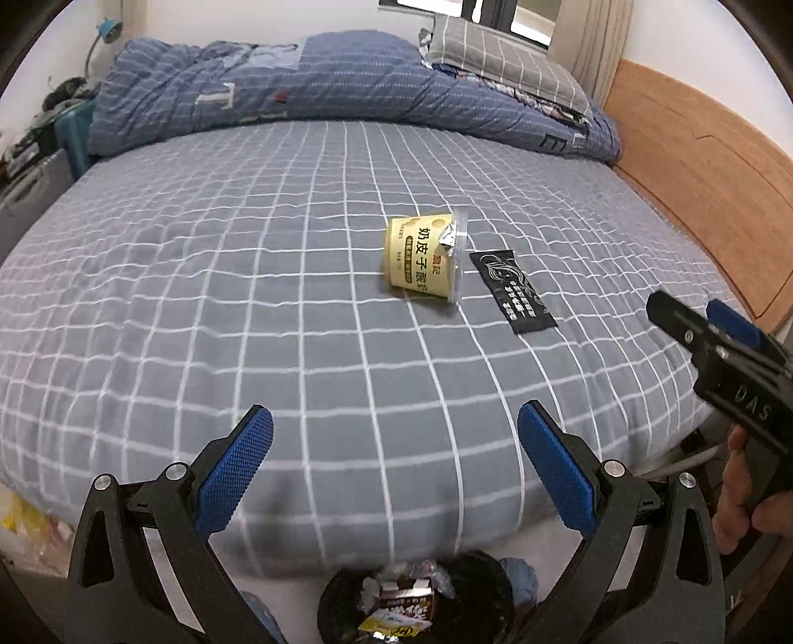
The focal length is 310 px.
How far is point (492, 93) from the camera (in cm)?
73.0
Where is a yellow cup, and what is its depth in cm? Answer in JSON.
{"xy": [425, 256], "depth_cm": 24.7}
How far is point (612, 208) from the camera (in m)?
0.621
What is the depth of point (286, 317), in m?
0.256
